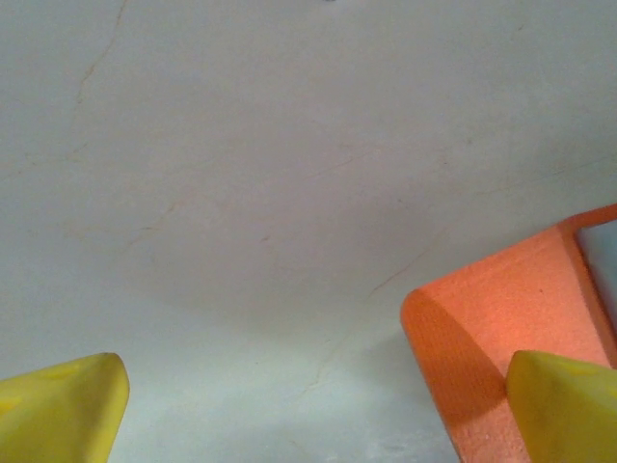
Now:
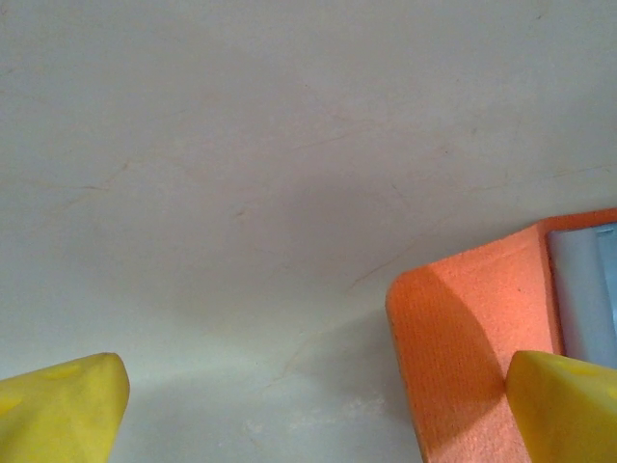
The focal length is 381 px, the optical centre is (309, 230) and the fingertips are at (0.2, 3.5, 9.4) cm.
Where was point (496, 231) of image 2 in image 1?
[507, 236]
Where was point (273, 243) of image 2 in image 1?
[295, 262]
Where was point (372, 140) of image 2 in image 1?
[375, 161]
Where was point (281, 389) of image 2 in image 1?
[315, 395]
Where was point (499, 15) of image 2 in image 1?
[481, 33]
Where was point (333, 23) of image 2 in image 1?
[330, 66]
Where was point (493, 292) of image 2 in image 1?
[509, 297]
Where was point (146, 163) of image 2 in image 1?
[187, 203]
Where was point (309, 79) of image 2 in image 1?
[315, 116]
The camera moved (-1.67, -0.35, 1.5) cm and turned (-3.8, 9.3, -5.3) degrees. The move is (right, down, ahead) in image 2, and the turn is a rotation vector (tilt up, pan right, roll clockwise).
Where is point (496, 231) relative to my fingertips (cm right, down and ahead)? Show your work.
In image 1: (507, 236)
Lens distortion: small
Without the rotation = (507, 236) rotated by (3.8, -9.3, 5.3) degrees = (434, 225)
Parallax in x = 434 - 496 = -62 px
Pixels from centre = 434 - 309 = 125 px
Depth = (focal length * move right - pixels from centre * move ahead) / parallax = (381 * (-1.67) - 125 * 1.5) / (-62) = (-636.27 - 187.5) / (-62) = -823.77 / (-62) = 13.3 cm
Right of the camera = (x - centre x) * depth / focal length = (496 - 309) * 13.3 / 381 = 6.5 cm
Down from the camera = (y - centre y) * depth / focal length = (231 - 230) * 13.3 / 381 = 0.0 cm
Offset = (right, down, depth) - fingertips = (6.5, 0.0, 13.3) - (0.2, 3.5, 9.4) = (6.3, -3.5, 3.9) cm
Is that point where the fingertips would close? no
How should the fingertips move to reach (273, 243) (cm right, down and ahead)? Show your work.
In image 1: (295, 262)
Lens distortion: small
Without the rotation = (295, 262) rotated by (3.8, -9.3, 5.3) degrees = (231, 233)
Parallax in x = 231 - 273 = -42 px
Pixels from centre = 231 - 309 = -78 px
Depth = (focal length * move right - pixels from centre * move ahead) / parallax = (381 * (-1.67) - (-78) * 1.5) / (-42) = (-636.27 - (-117)) / (-42) = -519.27 / (-42) = 12.4 cm
Right of the camera = (x - centre x) * depth / focal length = (273 - 309) * 12.4 / 381 = -1.2 cm
Down from the camera = (y - centre y) * depth / focal length = (243 - 230) * 12.4 / 381 = 0.4 cm
Offset = (right, down, depth) - fingertips = (-1.2, 0.4, 12.4) - (0.2, 3.5, 9.4) = (-1.4, -3.1, 3.0) cm
Is that point where the fingertips would close? no
